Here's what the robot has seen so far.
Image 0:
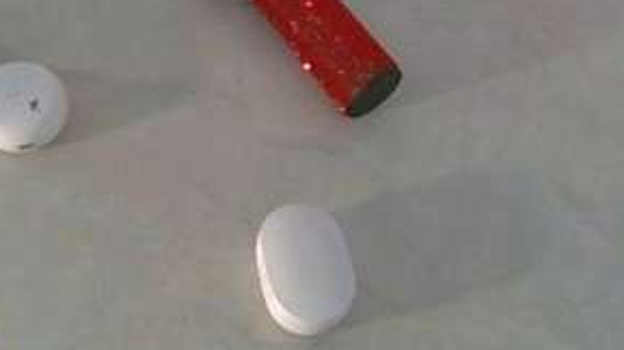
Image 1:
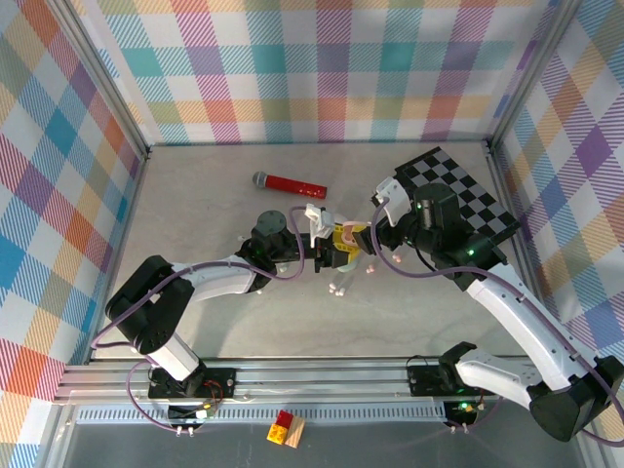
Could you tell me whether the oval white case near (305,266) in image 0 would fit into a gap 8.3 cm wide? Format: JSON {"estimate": true}
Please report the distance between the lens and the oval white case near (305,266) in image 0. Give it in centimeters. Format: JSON {"estimate_cm": 38.4}
